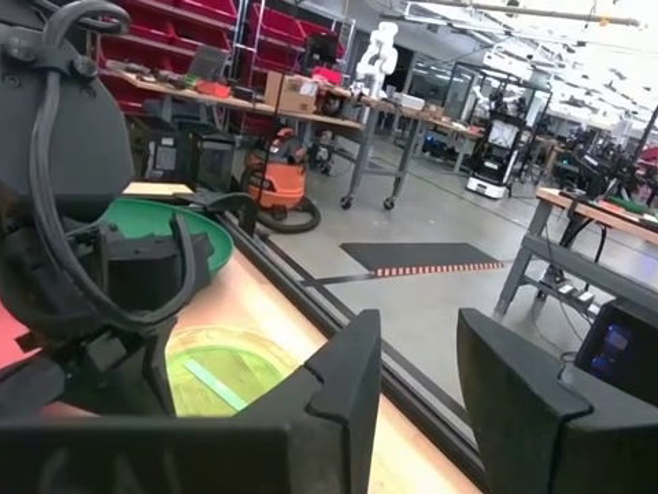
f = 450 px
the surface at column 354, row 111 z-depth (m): 3.81
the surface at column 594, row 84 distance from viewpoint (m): 4.91
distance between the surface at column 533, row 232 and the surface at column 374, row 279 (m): 1.02
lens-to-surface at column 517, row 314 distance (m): 2.81
